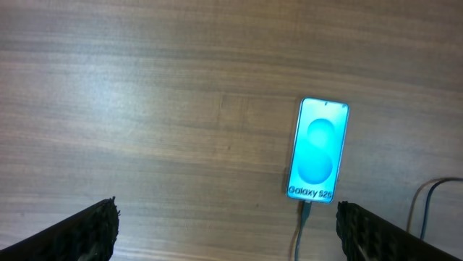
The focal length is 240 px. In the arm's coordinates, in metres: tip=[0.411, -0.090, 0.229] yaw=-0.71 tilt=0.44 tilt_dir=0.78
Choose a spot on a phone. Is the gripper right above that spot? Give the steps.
Phone: at (323, 114)
Spot straight below the gripper: (224, 151)
Offset right in the picture ≈ 0.140 m
Offset up in the picture ≈ 0.053 m
Picture right, in the arm's axes = (cos(yaw), sin(yaw)) = (cos(-0.71), sin(-0.71)) = (0.758, -0.652)
Picture up, in the arm's axes = (-sin(yaw), cos(yaw)) = (0.652, 0.758)
Move = offset right * picture right + offset up * picture up = 0.140 * (0.758, -0.652) + 0.053 * (0.652, 0.758) = (0.141, -0.051) m
New position = tip + move = (0.411, -0.090) + (0.141, -0.051) = (0.552, -0.141) m
Length of the move = sqrt(0.141^2 + (-0.051)^2) = 0.150 m
Lined up (within 0.02 m)? 0.150 >= 0.02, so no
